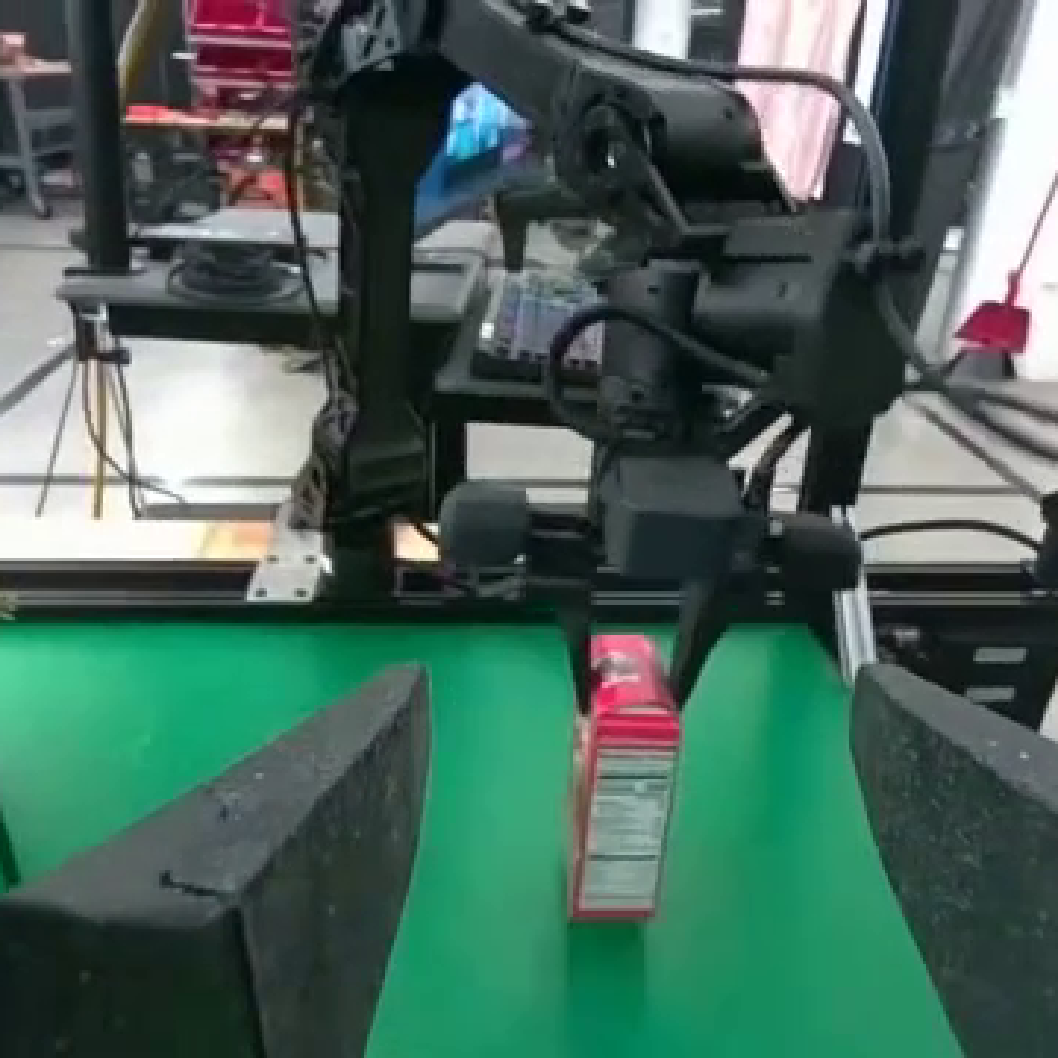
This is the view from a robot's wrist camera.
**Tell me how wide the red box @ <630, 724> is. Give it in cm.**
4.6 cm.

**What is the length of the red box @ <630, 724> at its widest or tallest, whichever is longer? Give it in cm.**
14.6 cm.

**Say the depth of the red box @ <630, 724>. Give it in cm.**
42.7 cm.

